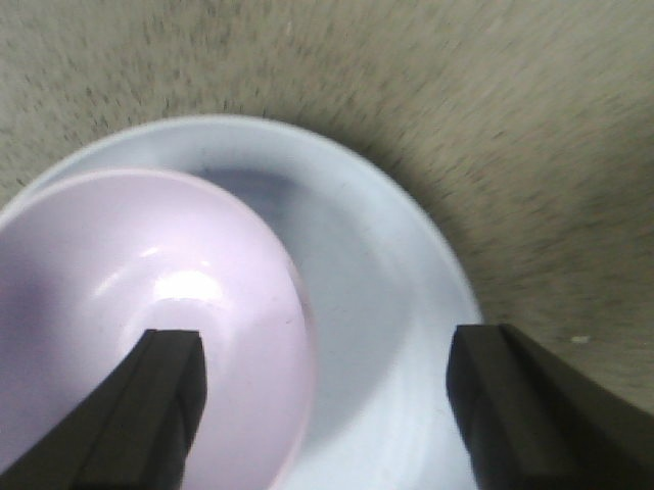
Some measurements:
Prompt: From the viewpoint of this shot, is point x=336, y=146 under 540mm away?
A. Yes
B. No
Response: A.

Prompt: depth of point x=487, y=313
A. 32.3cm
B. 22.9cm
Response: B.

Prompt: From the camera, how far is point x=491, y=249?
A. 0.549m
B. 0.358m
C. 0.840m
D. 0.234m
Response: D.

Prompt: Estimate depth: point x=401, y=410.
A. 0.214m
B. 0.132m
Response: A.

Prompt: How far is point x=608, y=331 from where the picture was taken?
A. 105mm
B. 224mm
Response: B.

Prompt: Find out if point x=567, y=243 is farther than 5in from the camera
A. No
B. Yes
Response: B.

